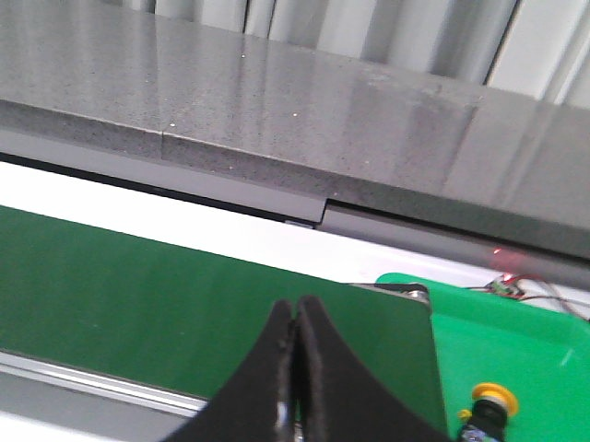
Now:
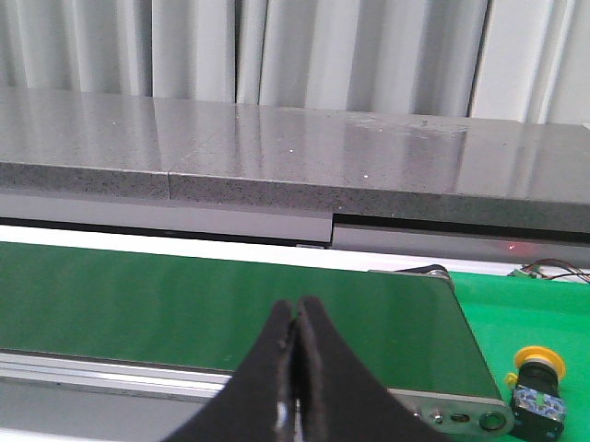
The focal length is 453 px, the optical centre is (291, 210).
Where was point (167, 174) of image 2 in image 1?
[161, 134]
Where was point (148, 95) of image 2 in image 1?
[151, 10]
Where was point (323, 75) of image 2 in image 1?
[341, 16]
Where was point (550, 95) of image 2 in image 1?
[574, 76]
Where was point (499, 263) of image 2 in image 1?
[481, 269]
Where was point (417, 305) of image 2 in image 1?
[392, 332]
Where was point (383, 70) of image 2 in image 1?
[407, 20]
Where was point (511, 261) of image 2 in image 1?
[493, 267]
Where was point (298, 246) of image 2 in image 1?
[286, 222]
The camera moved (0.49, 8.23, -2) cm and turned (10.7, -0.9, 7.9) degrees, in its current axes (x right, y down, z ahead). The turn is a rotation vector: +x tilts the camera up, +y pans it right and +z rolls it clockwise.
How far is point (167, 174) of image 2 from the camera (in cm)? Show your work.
Same point in image 1: (161, 134)
Lens distortion: small
Without the rotation = (161, 134) rotated by (-10.7, 0.9, -7.9) degrees = (167, 237)
Parallax in y = 237 - 174 = 63 px
Pixels from centre = 237 - 210 = 27 px
Depth = (focal length * move down - pixels from centre * move ahead) / parallax = (453 * 8.23 - 27 * (-2)) / 63 = (3728.19 - (-54)) / 63 = 3782.19 / 63 = 60.0 cm
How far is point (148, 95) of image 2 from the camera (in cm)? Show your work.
Same point in image 1: (151, 10)
Lens distortion: small
Without the rotation = (151, 10) rotated by (-10.7, 0.9, -7.9) degrees = (148, 124)
Parallax in y = 124 - 95 = 29 px
Pixels from centre = 124 - 210 = -86 px
Depth = (focal length * move down - pixels from centre * move ahead) / parallax = (453 * 8.23 - (-86) * (-2)) / 29 = (3728.19 - 172) / 29 = 3556.19 / 29 = 122.6 cm
